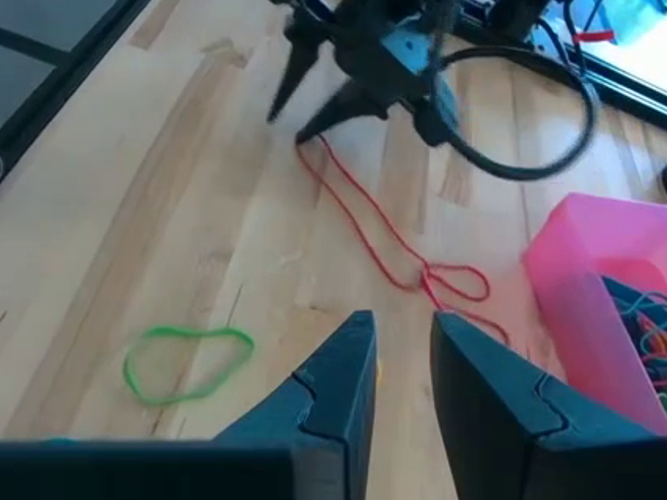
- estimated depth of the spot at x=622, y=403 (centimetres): 31.7
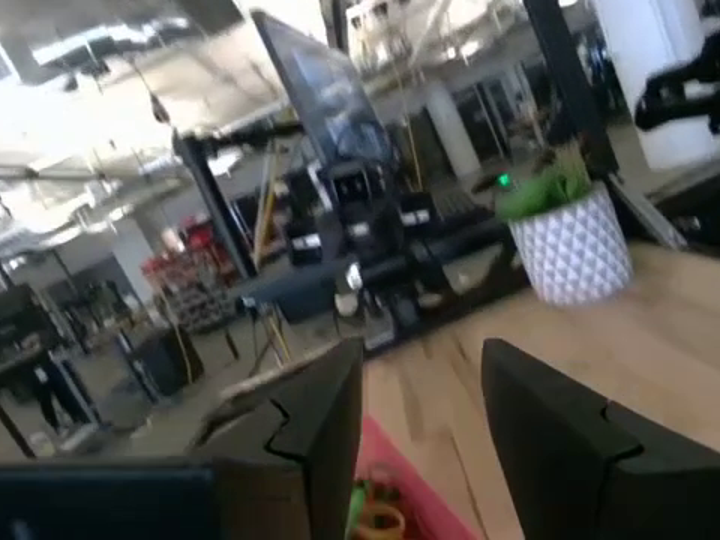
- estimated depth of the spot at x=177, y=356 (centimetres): 361.2
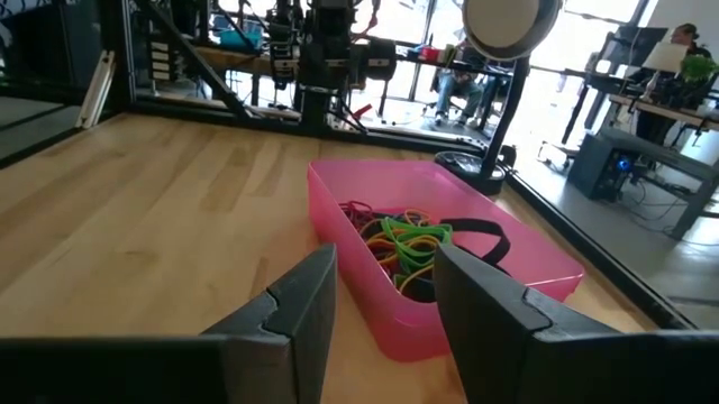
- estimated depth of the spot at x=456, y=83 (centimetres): 456.8
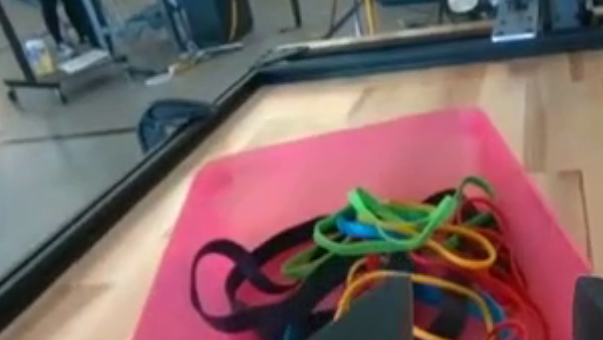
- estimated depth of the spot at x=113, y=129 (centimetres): 292.2
